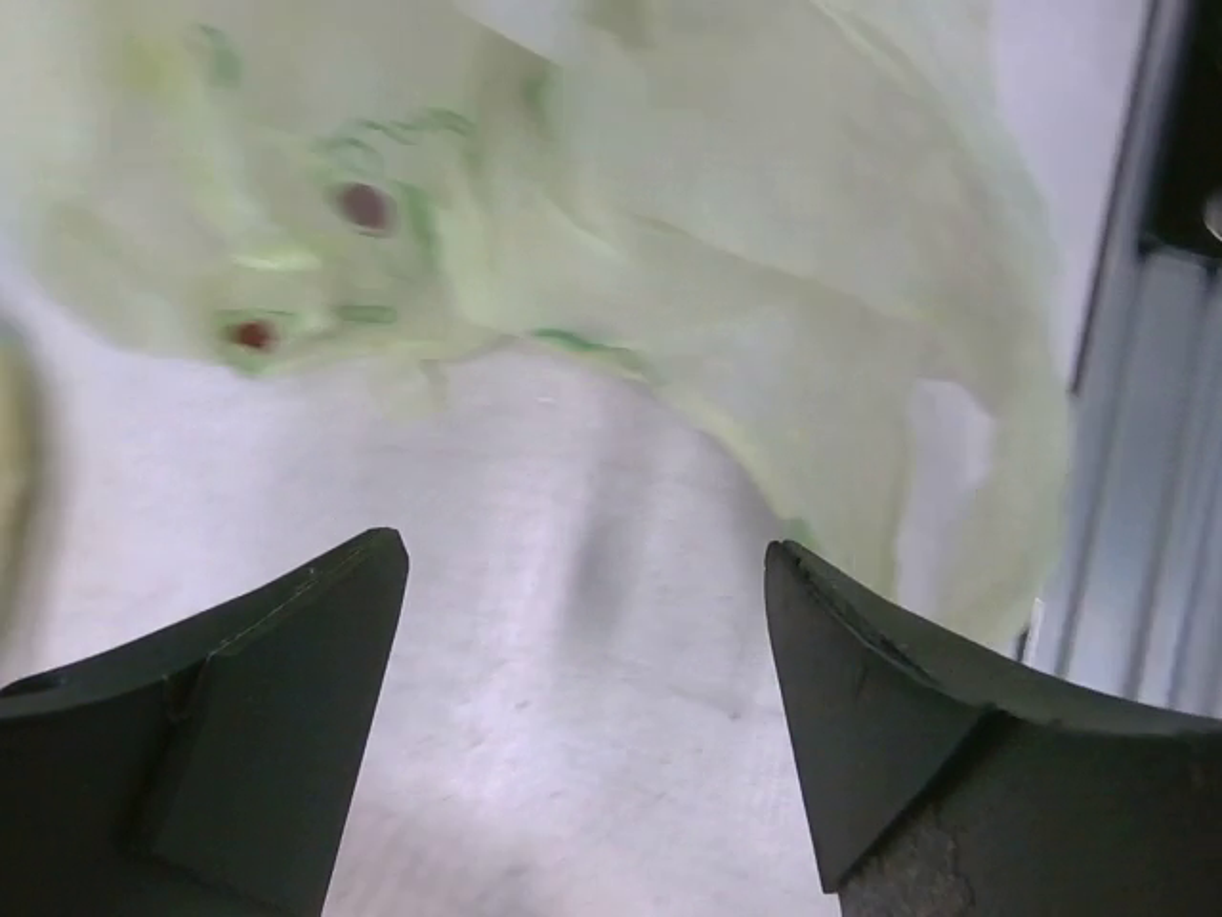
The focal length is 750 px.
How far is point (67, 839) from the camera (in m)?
0.061
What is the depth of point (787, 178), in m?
0.332
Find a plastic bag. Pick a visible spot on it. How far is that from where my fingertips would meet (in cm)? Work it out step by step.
Where the fingertips would meet: at (581, 553), depth ≈ 14.9 cm
Plastic bag: at (766, 209), depth ≈ 33.1 cm
Ahead = object depth - fingertip depth = 33.1 - 14.9 = 18.2 cm
Right of the fingertips ≈ 7.6 cm
Down from the fingertips ≈ -13.1 cm
Total distance = √(ahead² + right² + down²) = √(18.2² + 7.6² + (-13.1)²) = 23.7 cm
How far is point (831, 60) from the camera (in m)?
0.336
